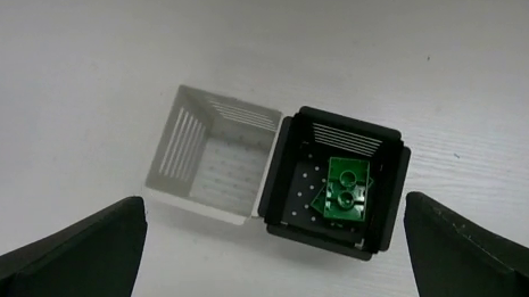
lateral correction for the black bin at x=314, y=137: right
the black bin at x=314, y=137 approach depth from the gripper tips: 15 cm
